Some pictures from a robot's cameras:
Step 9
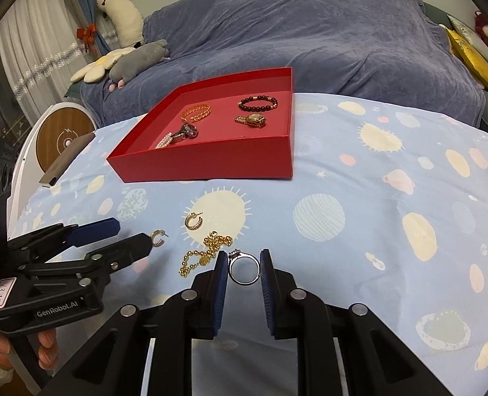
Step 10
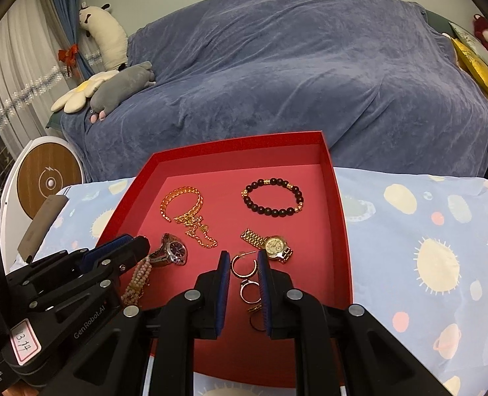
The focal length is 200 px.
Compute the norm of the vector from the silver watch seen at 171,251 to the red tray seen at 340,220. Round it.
16 centimetres

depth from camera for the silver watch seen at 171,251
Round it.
19 centimetres

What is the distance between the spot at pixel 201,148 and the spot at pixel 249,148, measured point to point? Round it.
6 centimetres

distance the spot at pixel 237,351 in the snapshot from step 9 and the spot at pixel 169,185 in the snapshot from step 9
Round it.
19 centimetres

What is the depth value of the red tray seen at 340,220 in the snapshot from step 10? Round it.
14 centimetres

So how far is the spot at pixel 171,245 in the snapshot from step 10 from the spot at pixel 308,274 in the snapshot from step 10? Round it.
13 centimetres

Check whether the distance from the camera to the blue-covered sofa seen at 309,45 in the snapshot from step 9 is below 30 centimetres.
no

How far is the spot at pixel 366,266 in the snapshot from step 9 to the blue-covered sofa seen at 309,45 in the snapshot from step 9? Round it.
87 centimetres

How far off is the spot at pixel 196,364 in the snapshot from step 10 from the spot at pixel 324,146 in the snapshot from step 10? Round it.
24 centimetres

